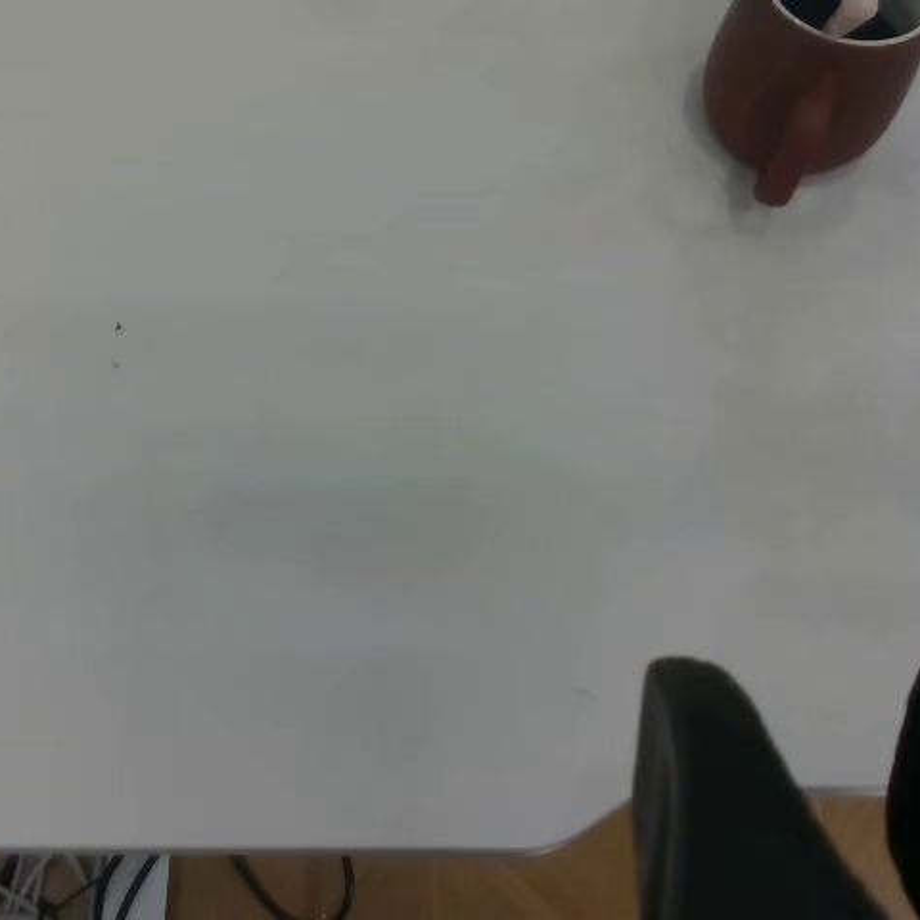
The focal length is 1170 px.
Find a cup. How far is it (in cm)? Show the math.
Pixel: (813, 87)
Endpoints: (702, 103), (901, 103)
Size in pixels = 901 - 702 = 199 px
Actual size ~ 9.1 cm
Distance = focal length * actual size / size in pixels = 1170 * 9.1 / 199 = 53.5 cm
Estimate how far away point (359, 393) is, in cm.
52.1
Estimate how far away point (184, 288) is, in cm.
54.3
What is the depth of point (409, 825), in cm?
44.3
